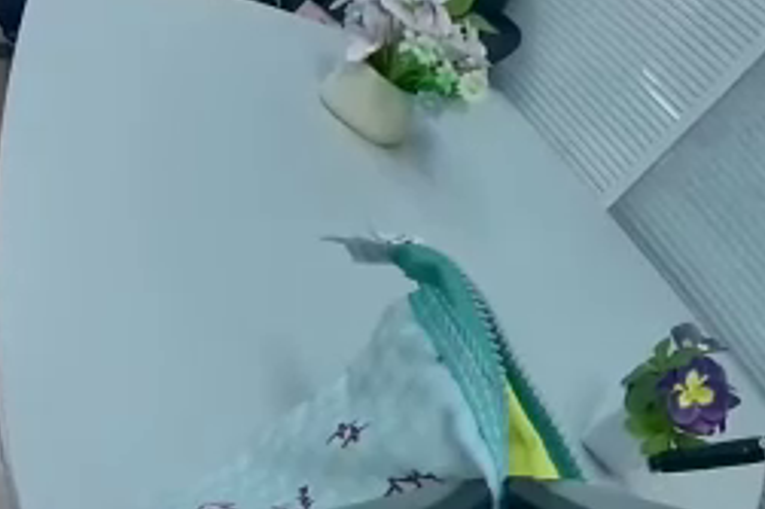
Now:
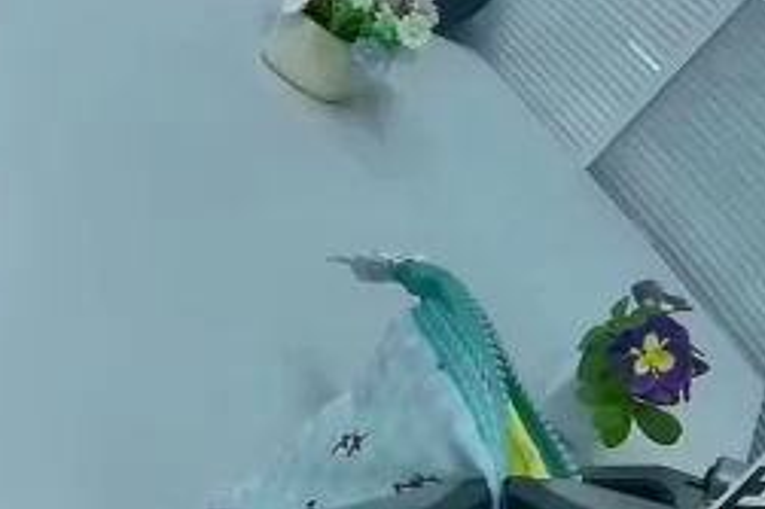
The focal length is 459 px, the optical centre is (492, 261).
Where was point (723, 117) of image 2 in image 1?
[739, 163]
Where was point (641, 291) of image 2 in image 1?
[680, 333]
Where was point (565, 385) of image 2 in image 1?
[612, 416]
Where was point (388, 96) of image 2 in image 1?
[433, 139]
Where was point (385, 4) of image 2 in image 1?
[446, 60]
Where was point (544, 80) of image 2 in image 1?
[567, 123]
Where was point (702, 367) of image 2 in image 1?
[735, 400]
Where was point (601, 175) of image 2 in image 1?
[622, 216]
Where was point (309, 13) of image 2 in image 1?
[371, 63]
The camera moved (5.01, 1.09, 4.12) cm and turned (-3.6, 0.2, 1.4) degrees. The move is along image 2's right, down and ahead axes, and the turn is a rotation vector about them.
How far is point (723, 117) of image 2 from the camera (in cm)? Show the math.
In image 1: (739, 163)
Lens distortion: too large to triangulate
Depth ≈ 81.6 cm
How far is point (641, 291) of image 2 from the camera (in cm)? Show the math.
In image 1: (680, 333)
Lens distortion: too large to triangulate
Depth ≈ 36.5 cm
